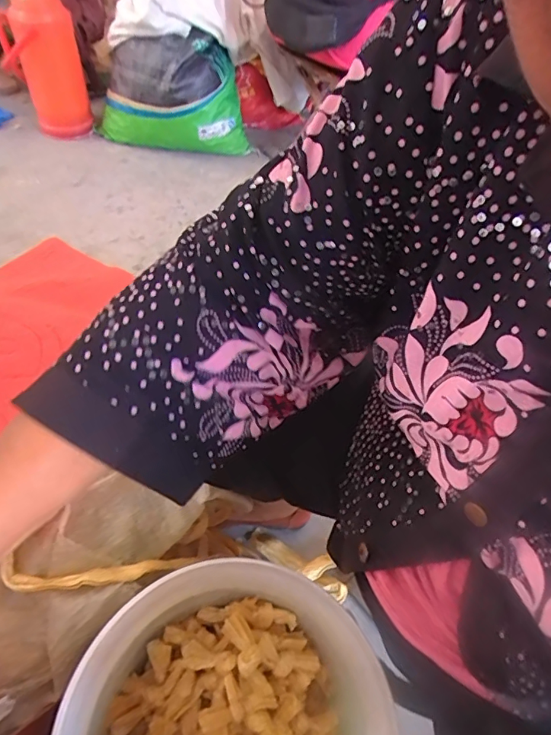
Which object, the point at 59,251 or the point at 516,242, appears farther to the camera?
the point at 59,251

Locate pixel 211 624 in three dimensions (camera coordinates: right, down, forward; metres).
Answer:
(-0.070, 0.280, 0.512)

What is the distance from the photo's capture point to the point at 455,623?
0.893 ft

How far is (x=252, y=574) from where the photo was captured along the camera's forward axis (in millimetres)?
451

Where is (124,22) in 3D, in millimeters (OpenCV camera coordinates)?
(-345, -791, 1075)

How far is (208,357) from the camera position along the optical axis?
27.3 cm

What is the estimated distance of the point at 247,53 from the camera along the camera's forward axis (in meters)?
1.23

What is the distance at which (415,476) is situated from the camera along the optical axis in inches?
11.94

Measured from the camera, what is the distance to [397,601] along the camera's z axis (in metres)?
0.30

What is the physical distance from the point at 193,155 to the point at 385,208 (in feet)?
4.09

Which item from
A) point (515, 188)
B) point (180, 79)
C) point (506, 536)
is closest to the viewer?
point (515, 188)

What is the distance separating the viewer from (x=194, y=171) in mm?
1267

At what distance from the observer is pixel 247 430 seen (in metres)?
0.30

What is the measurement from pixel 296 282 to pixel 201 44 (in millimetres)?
1173

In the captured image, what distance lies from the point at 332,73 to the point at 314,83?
230mm

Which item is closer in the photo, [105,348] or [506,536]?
[506,536]

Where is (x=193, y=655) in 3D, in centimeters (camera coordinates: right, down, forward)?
(-8.0, 28.1, 45.8)

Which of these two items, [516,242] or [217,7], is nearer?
[516,242]

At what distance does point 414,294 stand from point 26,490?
223 millimetres

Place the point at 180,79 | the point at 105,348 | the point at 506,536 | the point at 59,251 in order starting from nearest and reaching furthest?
1. the point at 506,536
2. the point at 105,348
3. the point at 59,251
4. the point at 180,79

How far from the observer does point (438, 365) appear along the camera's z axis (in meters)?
0.25

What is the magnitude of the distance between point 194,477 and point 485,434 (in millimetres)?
173

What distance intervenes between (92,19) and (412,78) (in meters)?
1.69
